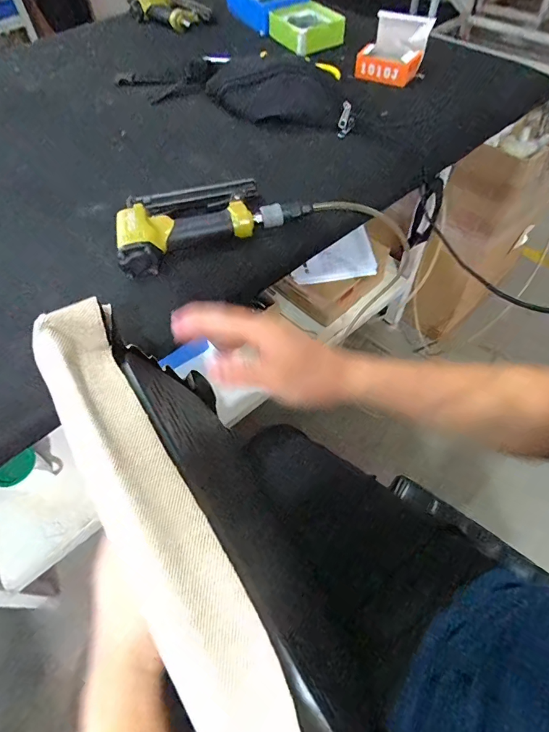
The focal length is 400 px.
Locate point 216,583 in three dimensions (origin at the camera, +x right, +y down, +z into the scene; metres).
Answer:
(-0.031, 0.115, 0.217)

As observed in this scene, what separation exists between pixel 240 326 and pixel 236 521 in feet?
0.84

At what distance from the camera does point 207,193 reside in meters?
0.56

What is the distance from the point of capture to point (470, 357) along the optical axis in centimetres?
129.0

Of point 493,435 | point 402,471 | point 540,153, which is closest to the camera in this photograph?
point 493,435

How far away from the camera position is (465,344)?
1.27 meters

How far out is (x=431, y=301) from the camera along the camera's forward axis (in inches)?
45.95

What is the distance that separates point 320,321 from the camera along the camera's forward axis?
1083 millimetres

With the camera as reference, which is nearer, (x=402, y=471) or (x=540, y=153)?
(x=540, y=153)

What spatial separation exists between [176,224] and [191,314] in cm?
19.4

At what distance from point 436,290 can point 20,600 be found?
1229mm

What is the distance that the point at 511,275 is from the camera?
1298 millimetres

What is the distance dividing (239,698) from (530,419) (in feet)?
1.03

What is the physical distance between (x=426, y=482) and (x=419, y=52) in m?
0.97

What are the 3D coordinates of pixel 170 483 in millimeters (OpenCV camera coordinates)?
(-62, 70, 243)

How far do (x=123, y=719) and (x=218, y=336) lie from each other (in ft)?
0.91

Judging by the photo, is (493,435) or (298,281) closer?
(493,435)

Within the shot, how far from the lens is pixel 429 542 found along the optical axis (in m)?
0.52

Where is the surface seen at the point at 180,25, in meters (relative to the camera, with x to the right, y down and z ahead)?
(-0.224, -0.805, 0.931)

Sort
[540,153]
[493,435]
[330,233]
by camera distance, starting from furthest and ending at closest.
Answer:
[540,153]
[330,233]
[493,435]

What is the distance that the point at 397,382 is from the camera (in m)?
0.36

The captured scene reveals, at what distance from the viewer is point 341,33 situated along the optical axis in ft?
2.69

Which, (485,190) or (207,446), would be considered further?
(485,190)
